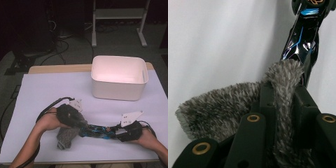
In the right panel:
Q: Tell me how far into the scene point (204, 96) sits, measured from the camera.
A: Around 11.6 centimetres.
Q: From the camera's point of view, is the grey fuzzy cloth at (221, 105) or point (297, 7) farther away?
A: Point (297, 7).
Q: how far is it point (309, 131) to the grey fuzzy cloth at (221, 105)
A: Estimated: 6.1 centimetres.
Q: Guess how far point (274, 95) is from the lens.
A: Around 8.8 centimetres.
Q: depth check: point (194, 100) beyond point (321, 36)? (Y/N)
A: N
